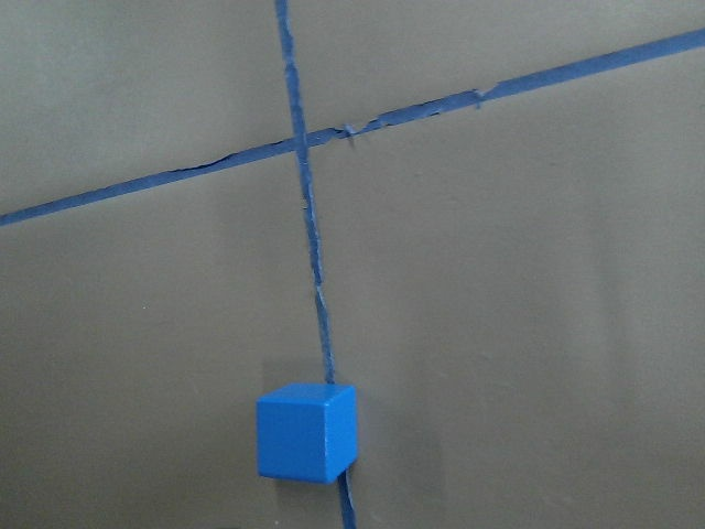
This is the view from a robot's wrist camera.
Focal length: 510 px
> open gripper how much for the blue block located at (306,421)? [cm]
6.6
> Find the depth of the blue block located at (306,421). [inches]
12.1
